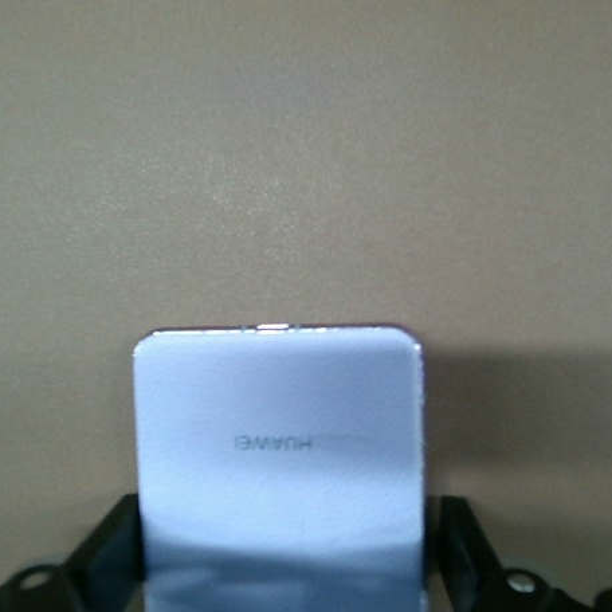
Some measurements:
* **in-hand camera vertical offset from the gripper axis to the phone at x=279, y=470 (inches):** 1 up
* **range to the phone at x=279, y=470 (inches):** 5
